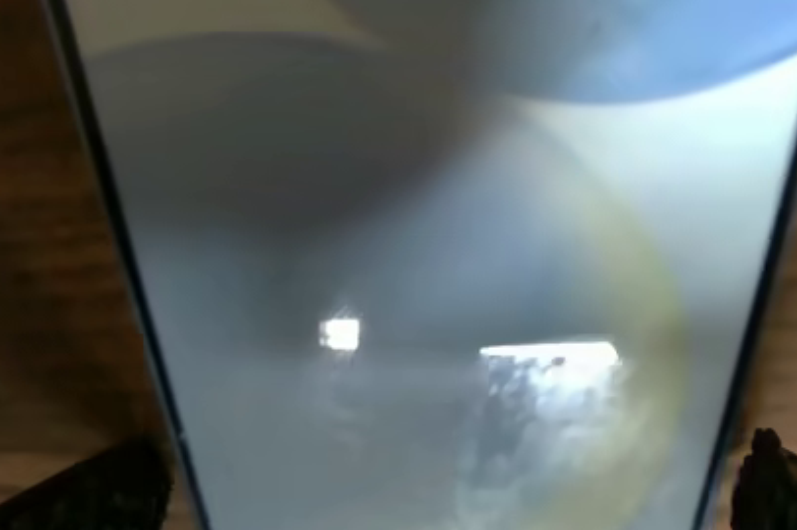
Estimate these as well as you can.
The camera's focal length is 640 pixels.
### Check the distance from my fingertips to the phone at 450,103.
5.8cm

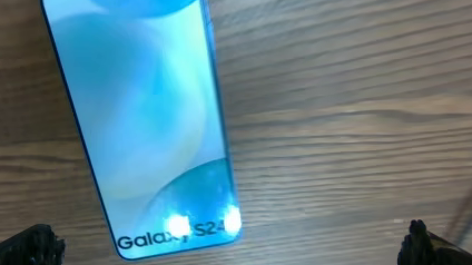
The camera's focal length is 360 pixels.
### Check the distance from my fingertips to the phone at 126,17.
11.9cm

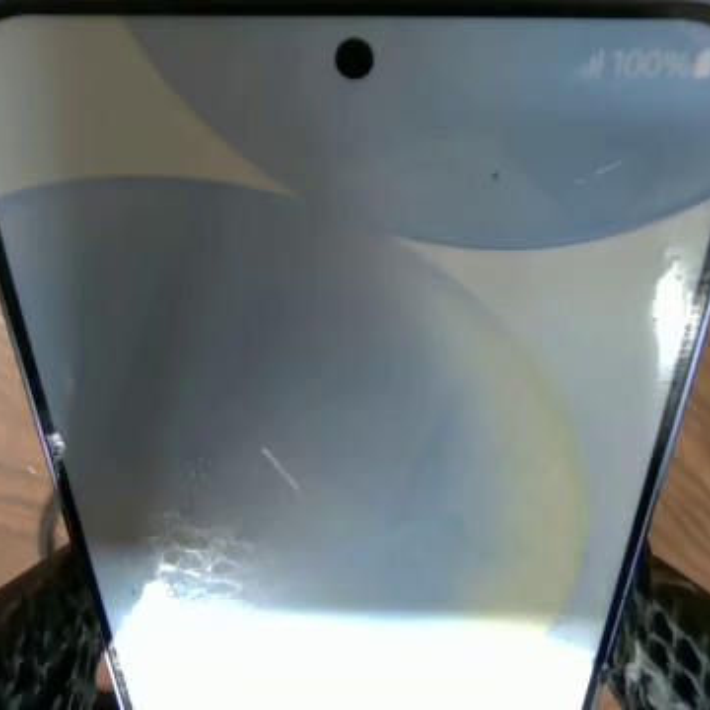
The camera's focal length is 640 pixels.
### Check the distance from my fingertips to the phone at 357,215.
5.7cm

